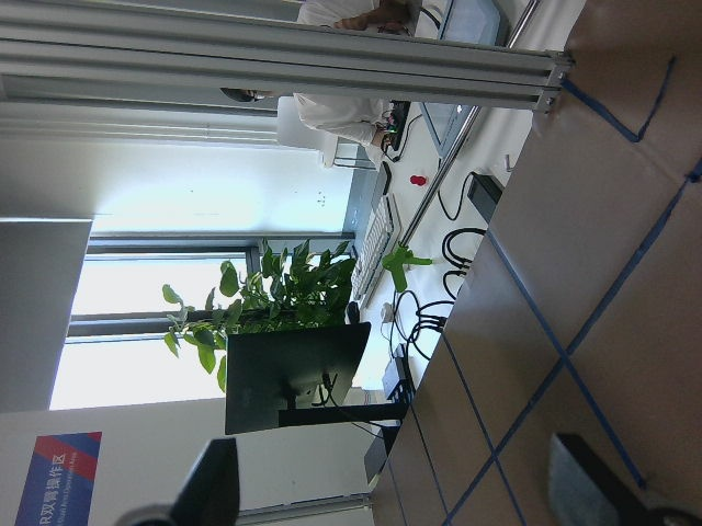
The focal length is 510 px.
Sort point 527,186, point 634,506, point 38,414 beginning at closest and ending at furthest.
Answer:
point 634,506, point 527,186, point 38,414

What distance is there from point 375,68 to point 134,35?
0.23m

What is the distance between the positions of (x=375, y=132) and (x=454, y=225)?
2.532ft

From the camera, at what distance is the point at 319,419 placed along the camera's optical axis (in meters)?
1.25

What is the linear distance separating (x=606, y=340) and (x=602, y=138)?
21.3 cm

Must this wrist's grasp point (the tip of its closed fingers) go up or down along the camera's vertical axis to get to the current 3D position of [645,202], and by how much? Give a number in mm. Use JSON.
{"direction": "up", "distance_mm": 116}

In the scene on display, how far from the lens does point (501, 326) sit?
733 mm

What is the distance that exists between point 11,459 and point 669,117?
286.3 cm

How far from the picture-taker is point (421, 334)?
3.723ft

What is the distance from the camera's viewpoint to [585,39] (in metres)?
0.56

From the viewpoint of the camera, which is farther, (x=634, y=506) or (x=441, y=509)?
(x=441, y=509)

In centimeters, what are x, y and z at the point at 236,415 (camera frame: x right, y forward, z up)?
(-29.4, 128.3, -38.5)

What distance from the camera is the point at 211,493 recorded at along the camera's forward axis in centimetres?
11.8

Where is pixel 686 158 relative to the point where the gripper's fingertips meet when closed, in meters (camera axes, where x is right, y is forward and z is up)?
(0.279, 0.283, 0.149)

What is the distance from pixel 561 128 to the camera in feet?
1.97

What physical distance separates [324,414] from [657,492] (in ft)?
2.86

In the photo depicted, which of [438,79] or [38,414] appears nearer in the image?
[438,79]

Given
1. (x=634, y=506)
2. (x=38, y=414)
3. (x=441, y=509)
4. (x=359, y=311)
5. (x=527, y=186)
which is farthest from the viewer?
(x=38, y=414)

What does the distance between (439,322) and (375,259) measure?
1.543 ft

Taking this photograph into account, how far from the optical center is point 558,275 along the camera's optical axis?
61.0 centimetres

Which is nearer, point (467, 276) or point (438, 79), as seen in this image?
point (438, 79)

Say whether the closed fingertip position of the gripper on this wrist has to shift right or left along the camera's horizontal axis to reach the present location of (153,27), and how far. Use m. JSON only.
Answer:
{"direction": "left", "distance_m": 0.196}

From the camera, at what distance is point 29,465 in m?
2.35

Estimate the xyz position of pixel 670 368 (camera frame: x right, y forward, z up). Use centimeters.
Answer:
(28.9, 46.2, -9.6)

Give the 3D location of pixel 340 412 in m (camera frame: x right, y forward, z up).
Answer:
(-0.031, 1.263, -0.371)

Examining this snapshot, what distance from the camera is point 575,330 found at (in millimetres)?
584

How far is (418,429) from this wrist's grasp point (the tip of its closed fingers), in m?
0.94
